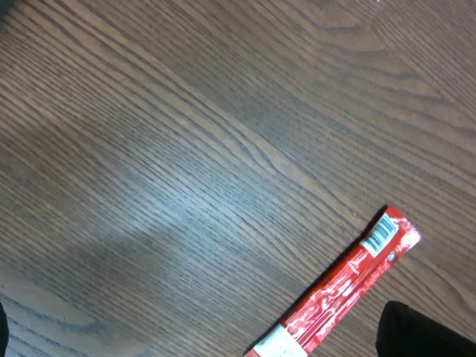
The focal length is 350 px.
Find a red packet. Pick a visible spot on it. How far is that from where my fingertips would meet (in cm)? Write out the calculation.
Where the fingertips would meet: at (184, 320), depth ≈ 9.5 cm
Red packet: at (279, 353), depth ≈ 23.7 cm
Ahead = object depth - fingertip depth = 23.7 - 9.5 = 14.2 cm
Right of the fingertips ≈ 6.3 cm
Down from the fingertips ≈ 7.2 cm
Total distance = √(ahead² + right² + down²) = √(14.2² + 6.3² + 7.2²) = 17.1 cm
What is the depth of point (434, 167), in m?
0.278
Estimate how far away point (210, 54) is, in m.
0.239
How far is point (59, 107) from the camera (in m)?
0.217
